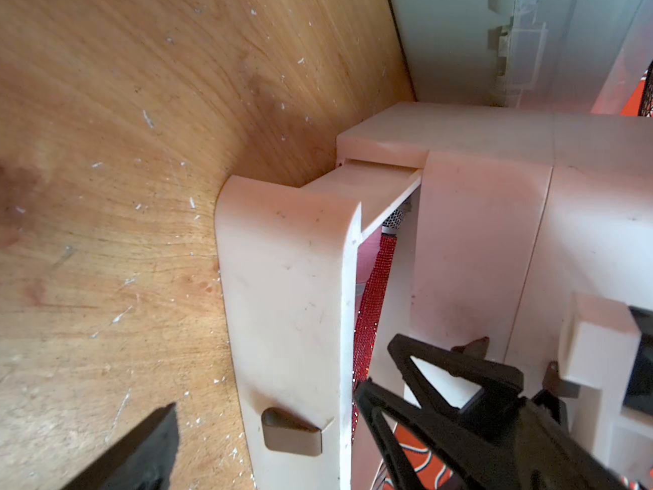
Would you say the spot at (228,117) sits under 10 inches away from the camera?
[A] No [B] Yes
B
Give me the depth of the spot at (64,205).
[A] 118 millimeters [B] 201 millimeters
A
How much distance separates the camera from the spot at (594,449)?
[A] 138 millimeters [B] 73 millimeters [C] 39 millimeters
A
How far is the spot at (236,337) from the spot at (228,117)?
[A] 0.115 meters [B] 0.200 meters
A
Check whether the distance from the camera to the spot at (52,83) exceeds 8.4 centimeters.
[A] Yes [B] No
A
